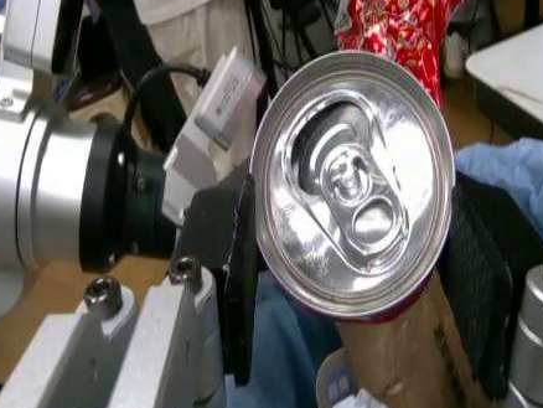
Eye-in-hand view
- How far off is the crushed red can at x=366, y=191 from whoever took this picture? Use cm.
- 11.9 centimeters.
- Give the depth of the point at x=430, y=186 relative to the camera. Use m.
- 0.115 meters.
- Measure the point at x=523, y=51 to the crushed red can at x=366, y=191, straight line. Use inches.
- 19.5 inches.
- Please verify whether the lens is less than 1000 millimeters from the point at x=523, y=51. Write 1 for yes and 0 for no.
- 1
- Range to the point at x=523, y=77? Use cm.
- 44.8 centimeters.
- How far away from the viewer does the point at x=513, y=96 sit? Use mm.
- 435 millimeters.
